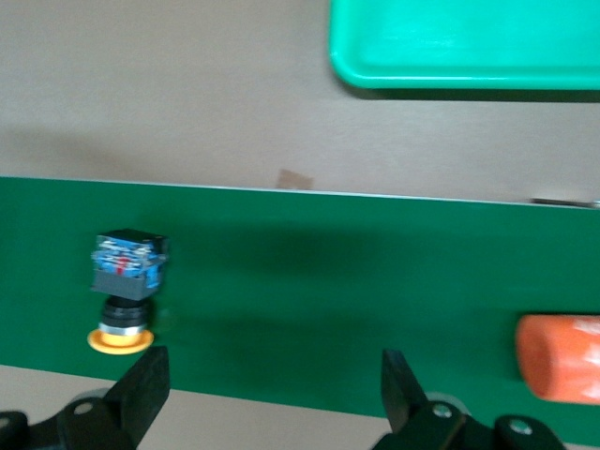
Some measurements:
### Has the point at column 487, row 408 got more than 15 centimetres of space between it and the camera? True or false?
True.

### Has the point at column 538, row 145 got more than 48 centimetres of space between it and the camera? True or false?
False.

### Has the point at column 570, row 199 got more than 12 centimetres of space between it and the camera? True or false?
True.

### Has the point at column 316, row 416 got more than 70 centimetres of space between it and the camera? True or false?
False.

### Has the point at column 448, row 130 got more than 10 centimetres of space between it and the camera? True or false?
True.

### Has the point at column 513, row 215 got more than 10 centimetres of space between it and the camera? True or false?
True.

